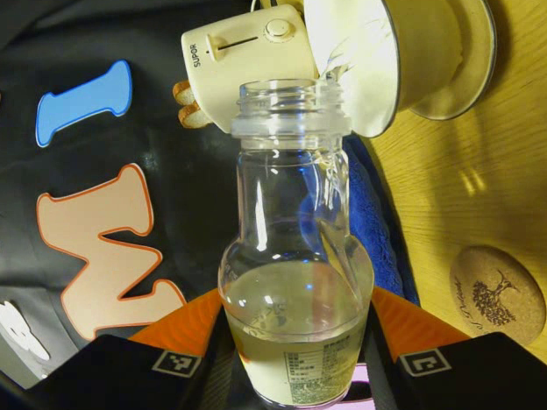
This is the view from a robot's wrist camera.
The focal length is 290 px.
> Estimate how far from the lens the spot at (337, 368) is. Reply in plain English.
In camera coordinates, the spot at (337, 368) has a depth of 101 millimeters.
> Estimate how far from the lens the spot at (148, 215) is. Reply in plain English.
In camera coordinates, the spot at (148, 215) has a depth of 501 millimeters.
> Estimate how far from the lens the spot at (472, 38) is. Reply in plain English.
In camera coordinates, the spot at (472, 38) has a depth of 83 millimeters.
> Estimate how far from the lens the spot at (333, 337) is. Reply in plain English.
In camera coordinates, the spot at (333, 337) has a depth of 91 millimeters.
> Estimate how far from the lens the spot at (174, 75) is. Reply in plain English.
In camera coordinates, the spot at (174, 75) has a depth of 529 millimeters.
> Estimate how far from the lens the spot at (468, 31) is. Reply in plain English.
In camera coordinates, the spot at (468, 31) has a depth of 83 millimeters.
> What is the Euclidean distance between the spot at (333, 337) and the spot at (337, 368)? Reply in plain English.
The 3D distance between the spot at (333, 337) and the spot at (337, 368) comes to 28 millimeters.
